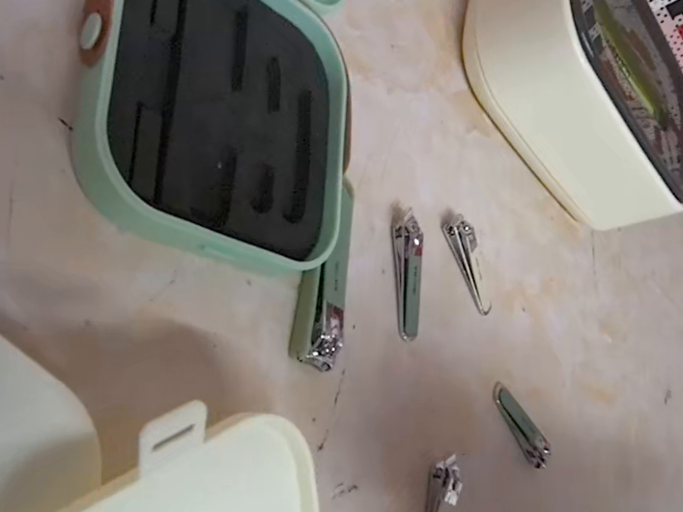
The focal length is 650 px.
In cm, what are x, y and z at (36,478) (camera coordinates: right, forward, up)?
(-7.7, 15.6, -5.2)

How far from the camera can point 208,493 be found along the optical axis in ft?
0.61

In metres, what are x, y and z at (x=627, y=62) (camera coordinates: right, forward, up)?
(0.168, 0.401, 0.106)

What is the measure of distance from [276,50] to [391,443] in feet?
0.55

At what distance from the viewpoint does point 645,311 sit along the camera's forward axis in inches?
22.43

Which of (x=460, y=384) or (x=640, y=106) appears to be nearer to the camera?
(x=460, y=384)

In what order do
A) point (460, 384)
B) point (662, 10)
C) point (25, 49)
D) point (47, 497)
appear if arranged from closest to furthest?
point (47, 497) < point (25, 49) < point (460, 384) < point (662, 10)

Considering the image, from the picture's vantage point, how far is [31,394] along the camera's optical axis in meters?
0.16

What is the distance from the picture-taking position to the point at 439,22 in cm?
38.9

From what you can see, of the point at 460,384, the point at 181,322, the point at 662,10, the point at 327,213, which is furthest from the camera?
the point at 662,10

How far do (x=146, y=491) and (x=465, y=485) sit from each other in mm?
206

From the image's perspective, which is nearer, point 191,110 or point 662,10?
point 191,110

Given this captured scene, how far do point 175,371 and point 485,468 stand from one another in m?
0.20

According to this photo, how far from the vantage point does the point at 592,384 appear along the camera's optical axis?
0.46 meters

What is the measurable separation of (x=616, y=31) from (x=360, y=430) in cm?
27.1

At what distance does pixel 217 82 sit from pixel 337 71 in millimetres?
61

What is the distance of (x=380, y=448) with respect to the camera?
289 millimetres

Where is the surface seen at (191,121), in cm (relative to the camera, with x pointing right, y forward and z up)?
(-5.3, 23.1, 4.4)

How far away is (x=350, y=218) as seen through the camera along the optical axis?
0.29m

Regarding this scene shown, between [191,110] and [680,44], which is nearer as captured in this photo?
[191,110]

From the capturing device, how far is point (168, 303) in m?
0.22

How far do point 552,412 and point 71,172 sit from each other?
32.6cm

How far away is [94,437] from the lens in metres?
0.17
